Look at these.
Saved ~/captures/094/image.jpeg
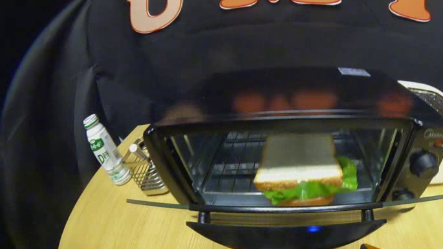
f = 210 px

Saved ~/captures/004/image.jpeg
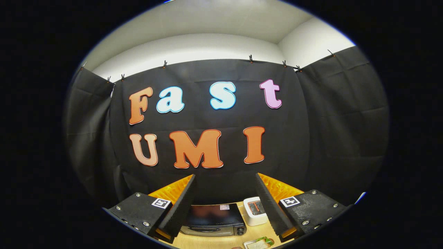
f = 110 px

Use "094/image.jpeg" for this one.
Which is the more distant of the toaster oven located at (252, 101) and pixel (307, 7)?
pixel (307, 7)
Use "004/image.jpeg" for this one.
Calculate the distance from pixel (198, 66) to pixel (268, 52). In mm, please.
933 mm
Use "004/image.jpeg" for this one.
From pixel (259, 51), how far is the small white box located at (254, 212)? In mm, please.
1683 mm
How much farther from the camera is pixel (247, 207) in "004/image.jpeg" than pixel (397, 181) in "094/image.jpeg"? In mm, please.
298 mm
